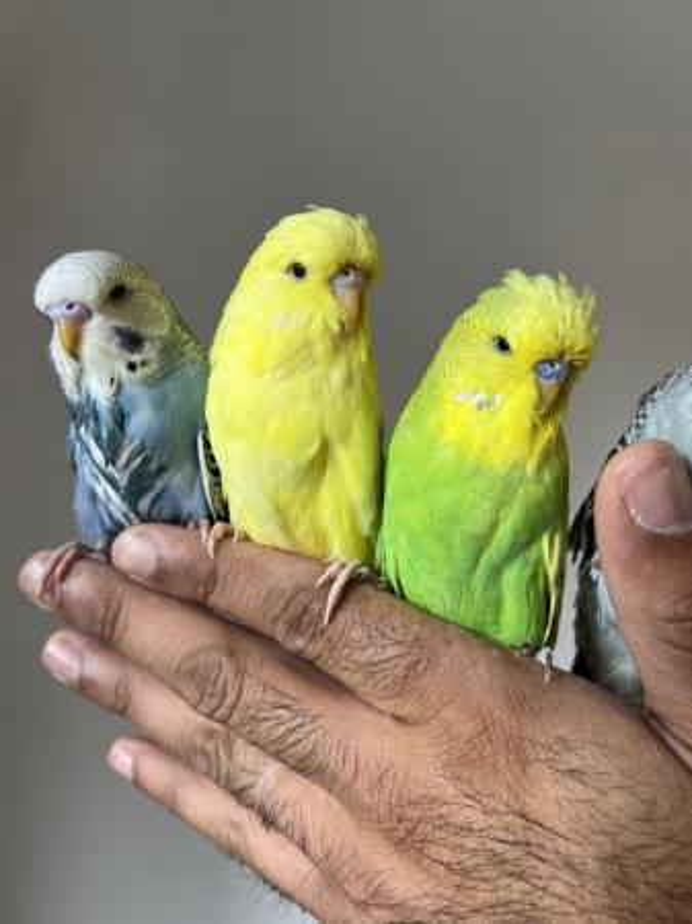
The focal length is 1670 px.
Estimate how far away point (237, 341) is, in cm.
44.6
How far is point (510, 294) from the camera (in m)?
0.442
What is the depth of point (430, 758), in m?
0.457
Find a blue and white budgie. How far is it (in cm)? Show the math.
Position in the image: (126, 399)
Endpoints: (101, 251), (142, 522)
Span in pixels = √((142 − 101)² + (522 − 251)²) = 274 px
True span ≈ 7.5 cm
Distance from the camera = focal length × true span / span in pixels = 1670 × 7.5 / 274 = 45.7 cm
